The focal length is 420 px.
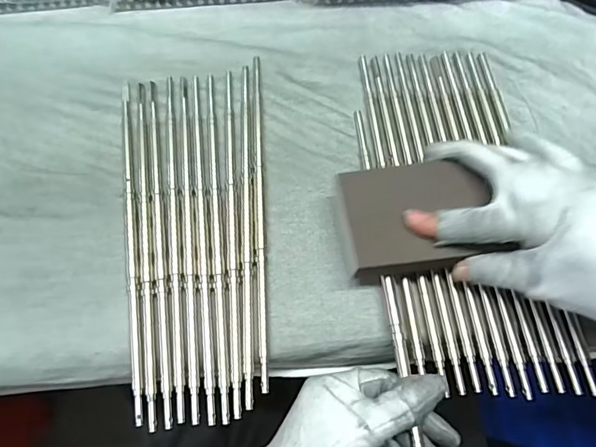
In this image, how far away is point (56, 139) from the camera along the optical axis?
1.066ft

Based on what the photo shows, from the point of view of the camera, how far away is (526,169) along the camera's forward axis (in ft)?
0.871

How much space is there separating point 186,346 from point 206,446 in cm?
17.5

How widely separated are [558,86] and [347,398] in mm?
298

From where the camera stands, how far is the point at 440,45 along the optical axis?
37.2 centimetres

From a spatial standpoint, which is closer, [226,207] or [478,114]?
[226,207]

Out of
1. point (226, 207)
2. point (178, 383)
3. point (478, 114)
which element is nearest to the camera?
point (178, 383)

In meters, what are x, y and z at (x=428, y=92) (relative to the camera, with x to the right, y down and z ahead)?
(0.105, -0.107, 0.356)

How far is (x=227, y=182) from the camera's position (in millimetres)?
317

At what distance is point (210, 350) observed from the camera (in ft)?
0.893

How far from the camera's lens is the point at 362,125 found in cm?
34.5

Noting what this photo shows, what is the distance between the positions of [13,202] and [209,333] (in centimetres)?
18.4

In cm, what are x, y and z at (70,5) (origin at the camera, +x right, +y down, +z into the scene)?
(-21.3, -20.4, 37.9)

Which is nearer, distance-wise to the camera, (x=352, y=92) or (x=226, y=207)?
(x=226, y=207)

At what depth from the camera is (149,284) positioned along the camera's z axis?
284 millimetres

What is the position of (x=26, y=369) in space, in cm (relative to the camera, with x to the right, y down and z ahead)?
(-18.0, 9.7, 26.5)

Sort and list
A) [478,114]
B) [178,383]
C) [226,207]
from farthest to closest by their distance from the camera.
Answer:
[478,114], [226,207], [178,383]

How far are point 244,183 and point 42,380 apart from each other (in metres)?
0.192

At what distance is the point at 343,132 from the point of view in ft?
1.124

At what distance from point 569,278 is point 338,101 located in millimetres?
205

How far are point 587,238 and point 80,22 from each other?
0.423 m

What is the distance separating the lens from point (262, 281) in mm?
290

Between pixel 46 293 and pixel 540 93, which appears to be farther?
pixel 540 93
